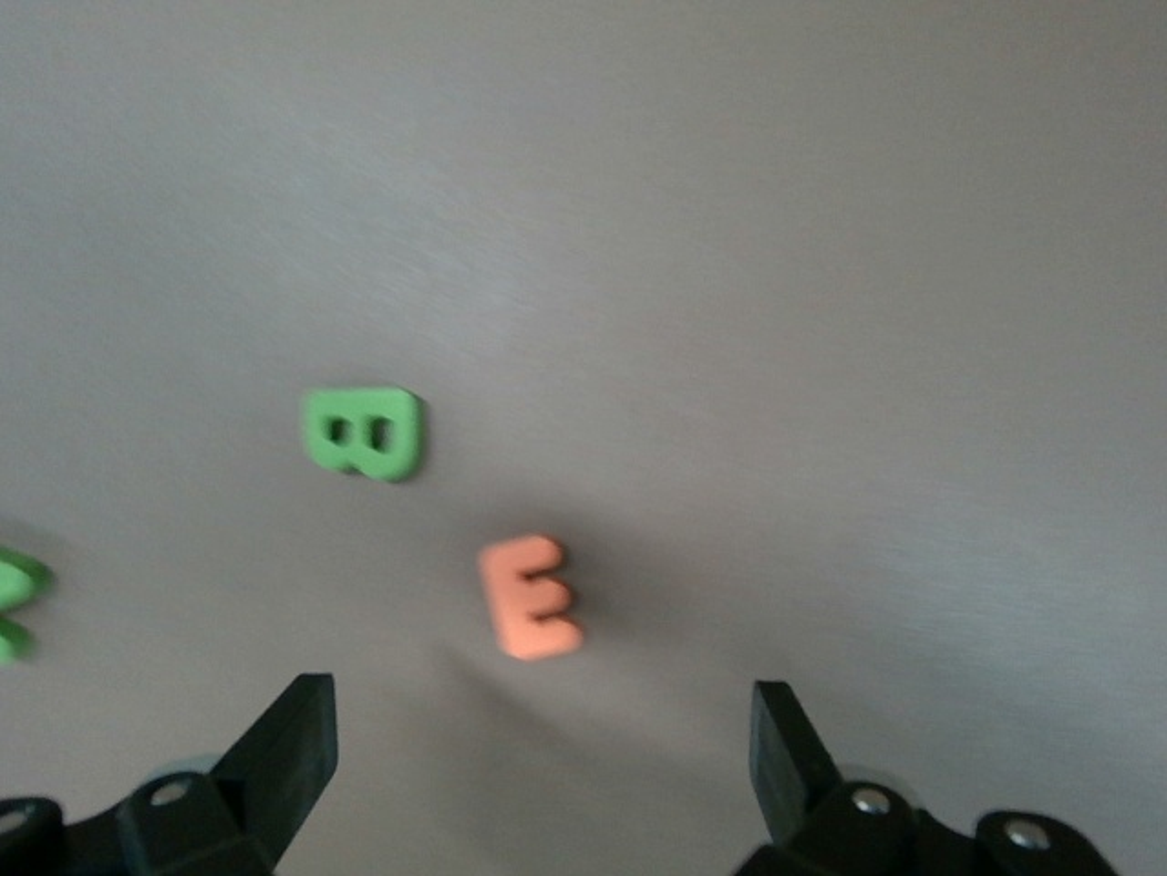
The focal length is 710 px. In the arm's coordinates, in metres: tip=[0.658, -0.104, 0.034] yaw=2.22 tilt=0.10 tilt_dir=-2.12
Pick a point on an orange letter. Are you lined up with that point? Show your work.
Orange letter: pixel (529, 601)
Where the gripper would land: (558, 663)
Gap right in the picture ~ -0.008 m
Gap up in the picture ~ 0.020 m
Picture right, in the arm's axes = (cos(yaw), sin(yaw)) = (cos(2.22), sin(2.22)) = (-0.605, 0.797)
Picture up, in the arm's axes = (-sin(yaw), cos(yaw)) = (-0.797, -0.605)
Move = gap right * picture right + gap up * picture up = -0.008 * (-0.605, 0.797) + 0.020 * (-0.797, -0.605) = (-0.011, -0.018) m
New position = tip + move = (0.658, -0.104) + (-0.011, -0.018) = (0.647, -0.122) m
Distance to move = sqrt((-0.011)**2 + (-0.018)**2) = 0.021 m
Lined up (within 0.02 m)? 0.021 >= 0.02, so no
